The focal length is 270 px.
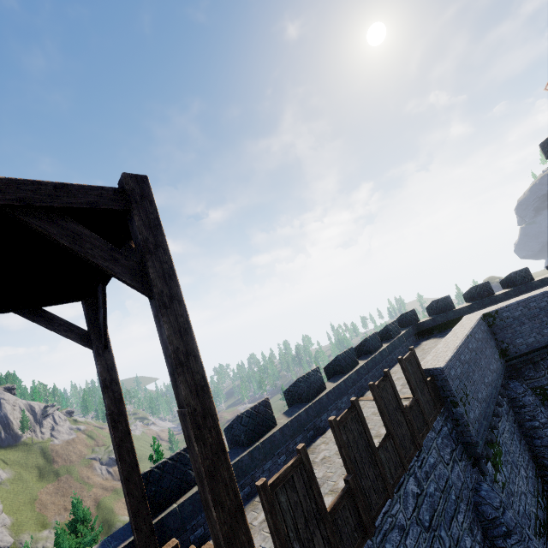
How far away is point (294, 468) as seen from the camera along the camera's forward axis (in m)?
4.86

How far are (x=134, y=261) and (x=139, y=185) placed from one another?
1.05m

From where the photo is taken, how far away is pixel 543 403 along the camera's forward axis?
14.7m

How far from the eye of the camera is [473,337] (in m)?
12.6

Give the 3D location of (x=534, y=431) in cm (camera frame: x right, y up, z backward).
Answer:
(1272, -771, -1337)

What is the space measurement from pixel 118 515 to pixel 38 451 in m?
30.4

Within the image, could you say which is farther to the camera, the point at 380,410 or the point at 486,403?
the point at 486,403

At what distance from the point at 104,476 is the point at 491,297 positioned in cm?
9986

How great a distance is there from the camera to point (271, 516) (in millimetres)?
4285

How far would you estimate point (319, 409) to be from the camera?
10.4 meters

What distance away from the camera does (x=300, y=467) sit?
4.98m

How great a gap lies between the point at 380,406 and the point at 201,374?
571 cm

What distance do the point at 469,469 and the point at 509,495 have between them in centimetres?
322

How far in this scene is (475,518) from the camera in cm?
823

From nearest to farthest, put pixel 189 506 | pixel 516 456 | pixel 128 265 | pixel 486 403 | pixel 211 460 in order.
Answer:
pixel 211 460
pixel 128 265
pixel 189 506
pixel 486 403
pixel 516 456

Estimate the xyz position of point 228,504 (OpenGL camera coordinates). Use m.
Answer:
(-0.49, -2.45, -2.91)

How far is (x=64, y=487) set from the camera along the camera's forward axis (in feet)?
227

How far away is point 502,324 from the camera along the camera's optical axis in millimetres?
14961

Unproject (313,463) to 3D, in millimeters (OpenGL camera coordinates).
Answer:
(1203, -5732, -8281)

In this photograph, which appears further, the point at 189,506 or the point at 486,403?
the point at 486,403

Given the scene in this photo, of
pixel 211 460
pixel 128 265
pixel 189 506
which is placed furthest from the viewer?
pixel 189 506

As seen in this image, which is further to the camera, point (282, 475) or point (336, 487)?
point (336, 487)

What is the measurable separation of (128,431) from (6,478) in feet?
317
